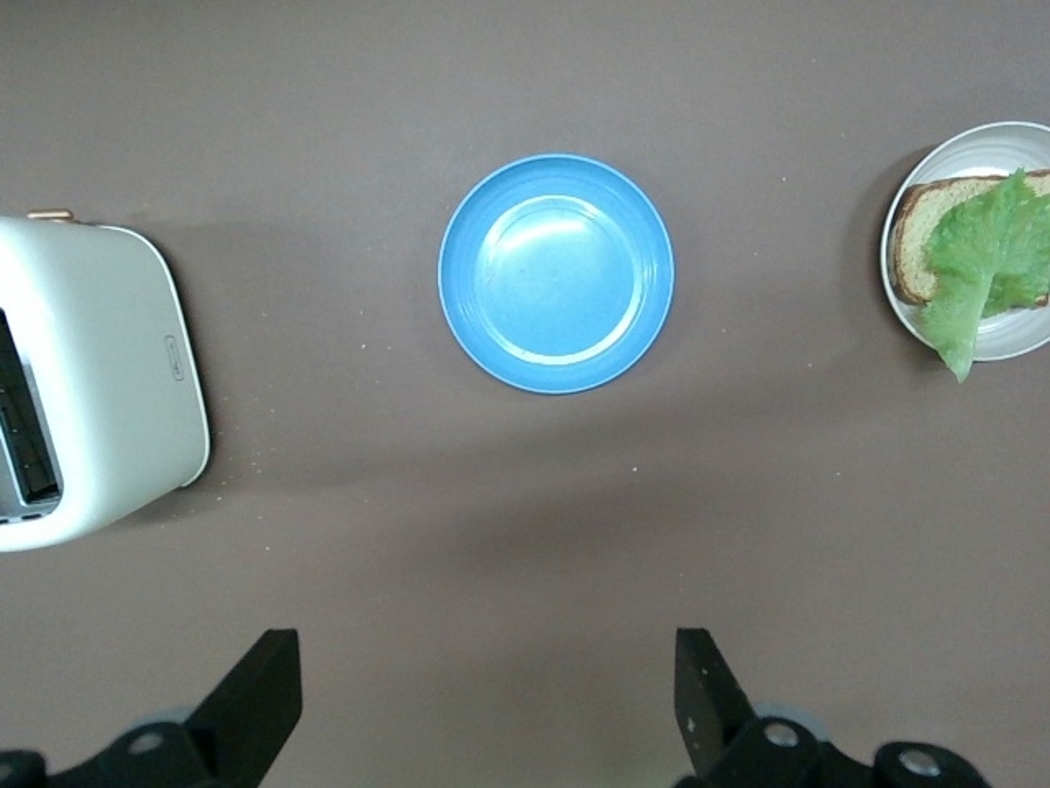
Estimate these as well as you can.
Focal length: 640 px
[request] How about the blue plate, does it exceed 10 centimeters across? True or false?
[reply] true
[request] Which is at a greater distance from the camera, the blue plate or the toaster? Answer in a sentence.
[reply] Measured from the camera, the farther of the blue plate and the toaster is the blue plate.
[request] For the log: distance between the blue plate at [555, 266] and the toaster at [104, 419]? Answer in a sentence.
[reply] The Euclidean distance from the blue plate at [555, 266] to the toaster at [104, 419] measures 36.0 centimeters.
